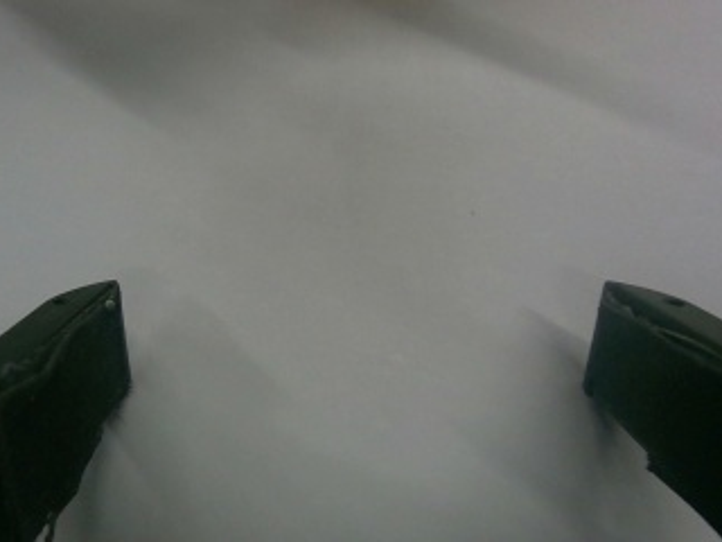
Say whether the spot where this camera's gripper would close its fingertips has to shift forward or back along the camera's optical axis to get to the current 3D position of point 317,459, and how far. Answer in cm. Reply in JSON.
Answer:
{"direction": "back", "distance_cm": 2.3}

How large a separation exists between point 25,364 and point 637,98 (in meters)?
0.154

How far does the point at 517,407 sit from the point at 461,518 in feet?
0.077

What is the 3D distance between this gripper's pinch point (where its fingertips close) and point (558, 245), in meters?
0.048

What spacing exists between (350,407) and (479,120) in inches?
3.22

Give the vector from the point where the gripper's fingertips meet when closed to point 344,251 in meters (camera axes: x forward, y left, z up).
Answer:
(-0.003, 0.002, 0.011)

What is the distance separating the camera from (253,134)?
0.405 feet

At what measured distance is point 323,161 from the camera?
12.1 centimetres

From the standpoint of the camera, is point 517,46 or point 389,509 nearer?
point 389,509

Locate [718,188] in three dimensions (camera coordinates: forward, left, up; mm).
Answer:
(128, -86, 20)

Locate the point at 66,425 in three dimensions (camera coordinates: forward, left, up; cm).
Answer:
(6.4, 4.1, -2.2)

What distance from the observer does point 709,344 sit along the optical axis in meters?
0.065

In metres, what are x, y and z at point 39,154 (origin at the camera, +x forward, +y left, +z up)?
(0.115, 0.081, 0.029)

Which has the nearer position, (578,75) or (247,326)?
(247,326)

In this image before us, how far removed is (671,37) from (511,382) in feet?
0.395

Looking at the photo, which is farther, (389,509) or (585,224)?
(585,224)

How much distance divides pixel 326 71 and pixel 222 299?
2.86 inches

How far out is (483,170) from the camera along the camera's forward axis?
12.4 cm

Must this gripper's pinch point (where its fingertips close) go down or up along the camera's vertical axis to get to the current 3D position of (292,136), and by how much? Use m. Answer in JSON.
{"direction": "up", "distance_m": 0.041}

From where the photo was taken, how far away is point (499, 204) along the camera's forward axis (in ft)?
0.393

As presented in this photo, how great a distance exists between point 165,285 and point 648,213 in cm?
11.3

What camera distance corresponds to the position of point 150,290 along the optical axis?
0.335 feet

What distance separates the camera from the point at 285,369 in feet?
0.318

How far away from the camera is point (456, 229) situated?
4.54 inches

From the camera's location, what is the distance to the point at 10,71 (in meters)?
0.127
